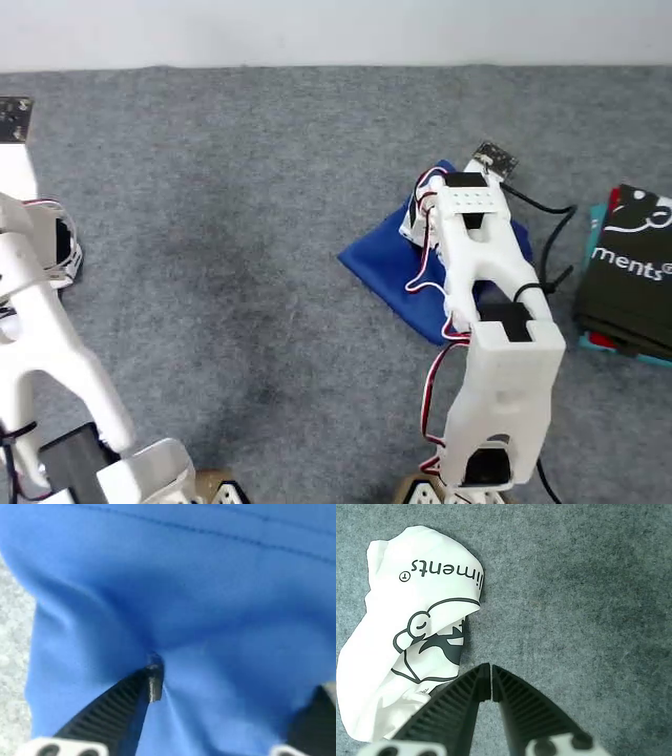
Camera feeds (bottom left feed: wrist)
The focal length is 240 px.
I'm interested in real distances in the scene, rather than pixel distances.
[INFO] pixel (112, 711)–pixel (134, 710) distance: 0.8 cm.
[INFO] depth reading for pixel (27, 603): 11.0 cm.
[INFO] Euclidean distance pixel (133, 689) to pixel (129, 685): 0.3 cm.
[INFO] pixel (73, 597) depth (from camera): 10.9 cm.
